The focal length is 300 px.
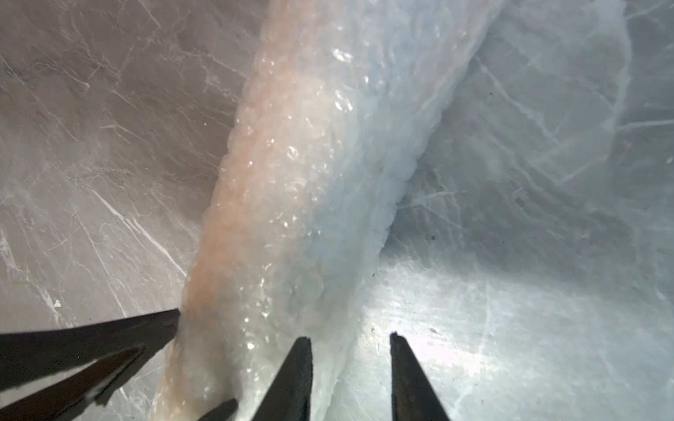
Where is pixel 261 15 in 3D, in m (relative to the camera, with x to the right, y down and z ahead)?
(-0.041, -0.100, 0.158)

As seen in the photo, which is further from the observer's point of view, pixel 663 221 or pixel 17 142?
pixel 17 142

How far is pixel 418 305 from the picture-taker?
0.148m

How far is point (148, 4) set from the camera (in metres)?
0.183

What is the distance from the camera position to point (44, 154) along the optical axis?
0.230 meters

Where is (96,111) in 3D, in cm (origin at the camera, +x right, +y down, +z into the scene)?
(-16.5, -6.4, 20.8)

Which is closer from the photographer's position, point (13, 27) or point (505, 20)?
point (505, 20)

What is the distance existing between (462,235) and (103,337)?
0.147 m

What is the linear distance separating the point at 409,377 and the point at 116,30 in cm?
25.0

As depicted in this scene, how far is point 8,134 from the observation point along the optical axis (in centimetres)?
24.2

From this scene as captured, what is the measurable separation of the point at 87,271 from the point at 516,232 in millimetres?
278

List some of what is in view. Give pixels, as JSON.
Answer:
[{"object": "roll", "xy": [316, 131]}]

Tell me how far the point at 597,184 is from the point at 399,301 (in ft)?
0.323

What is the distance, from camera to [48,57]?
0.717 ft

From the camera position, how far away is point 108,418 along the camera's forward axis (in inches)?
9.24

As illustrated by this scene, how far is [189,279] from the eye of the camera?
14.4 centimetres

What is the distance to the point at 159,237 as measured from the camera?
20.0cm

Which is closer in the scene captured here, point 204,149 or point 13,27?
point 204,149
